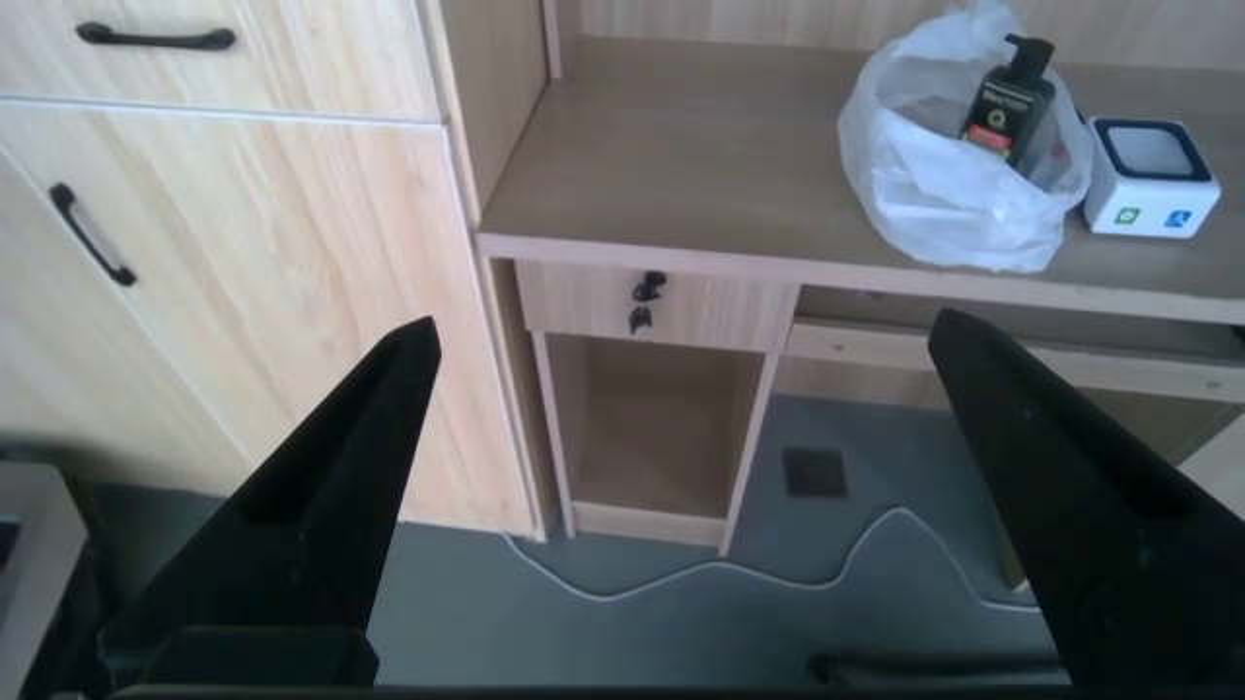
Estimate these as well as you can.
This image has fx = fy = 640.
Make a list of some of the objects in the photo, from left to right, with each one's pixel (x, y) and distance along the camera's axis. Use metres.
wooden cabinet: [82, 380]; 0.879 m
wooden cabinet: [267, 257]; 0.669 m
wooden cabinet: [368, 57]; 0.507 m
wooden cabinet: [650, 440]; 1.118 m
white plastic bag: [938, 197]; 0.548 m
white box: [1148, 177]; 0.598 m

